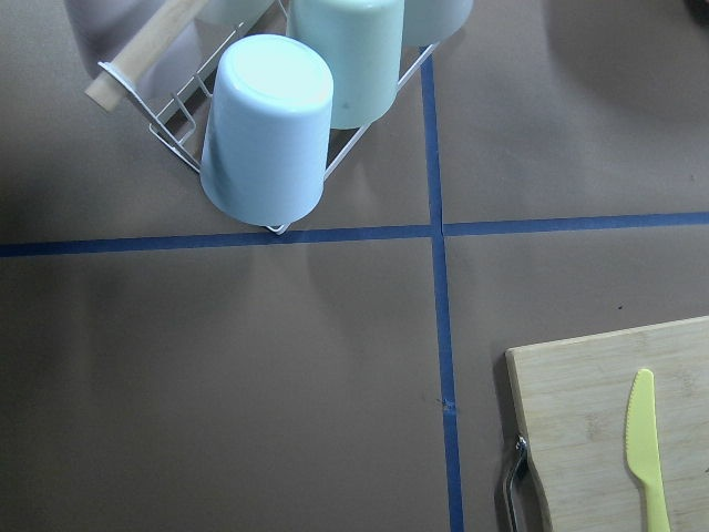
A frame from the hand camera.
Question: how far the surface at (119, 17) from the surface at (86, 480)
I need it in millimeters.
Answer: 308

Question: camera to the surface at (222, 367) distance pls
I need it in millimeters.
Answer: 379

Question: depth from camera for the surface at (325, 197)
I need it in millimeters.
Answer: 396

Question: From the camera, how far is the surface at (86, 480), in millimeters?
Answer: 368

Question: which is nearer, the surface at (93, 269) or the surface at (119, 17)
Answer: surface at (119, 17)

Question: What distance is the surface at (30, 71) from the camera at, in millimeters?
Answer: 404

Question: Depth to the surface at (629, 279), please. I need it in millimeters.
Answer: 389

